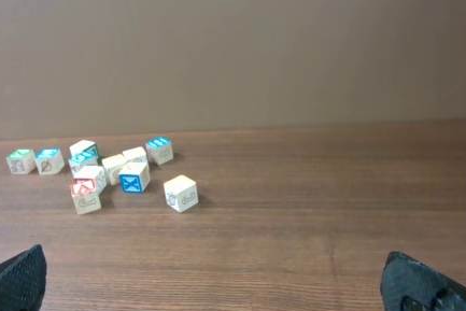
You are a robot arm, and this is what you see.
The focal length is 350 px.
**Question:** To push the bird cube at (135,174) off the nearer of the photo's left and right edges, which side of it do I poke, right or left?
**Answer:** right

**Question:** Which side should I shove the pale cube at (84,189) from, left or right, so it slides out of the frame across the closer side edge?
**Answer:** right

